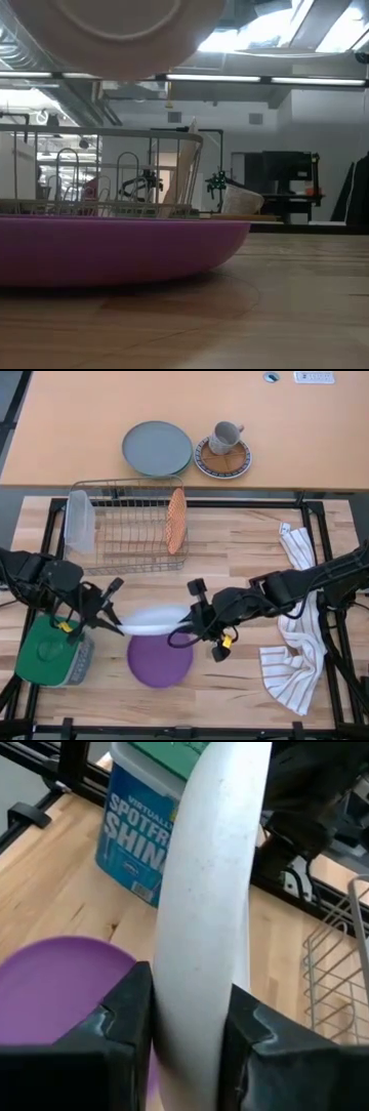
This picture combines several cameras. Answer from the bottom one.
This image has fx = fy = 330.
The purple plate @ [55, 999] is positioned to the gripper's left.
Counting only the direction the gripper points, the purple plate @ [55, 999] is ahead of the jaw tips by 212 millimeters.
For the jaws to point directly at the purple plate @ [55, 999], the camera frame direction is down.
